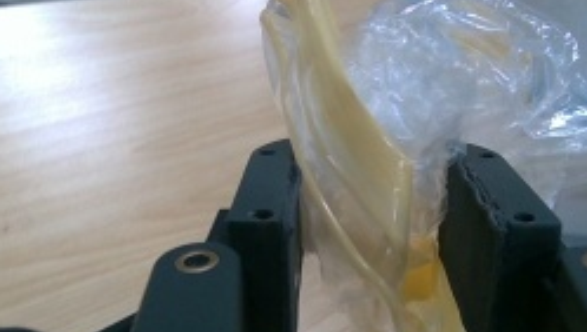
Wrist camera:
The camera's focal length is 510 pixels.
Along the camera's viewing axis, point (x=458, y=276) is 93 millimetres out.
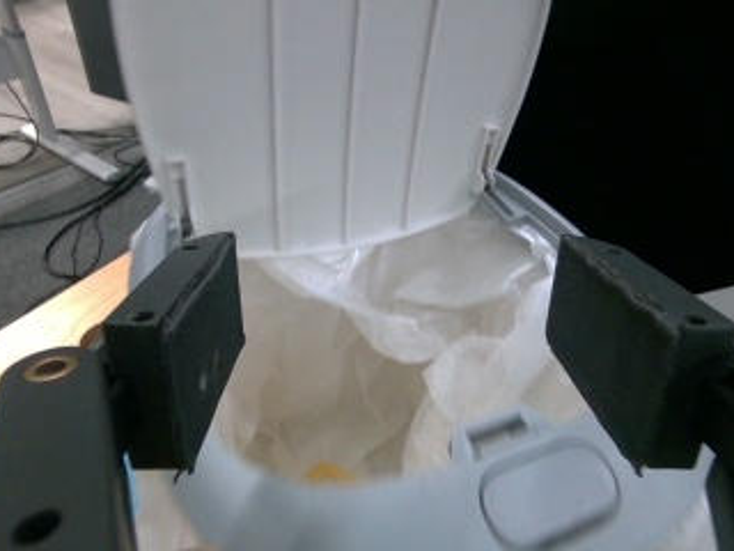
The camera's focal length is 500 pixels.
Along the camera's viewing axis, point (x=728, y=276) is 340 millimetres out.
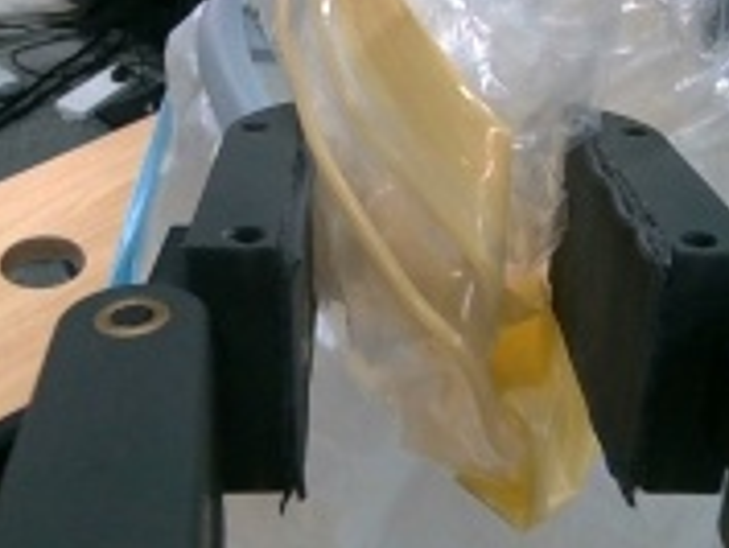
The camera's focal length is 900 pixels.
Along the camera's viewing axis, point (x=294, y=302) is 86 millimetres out.
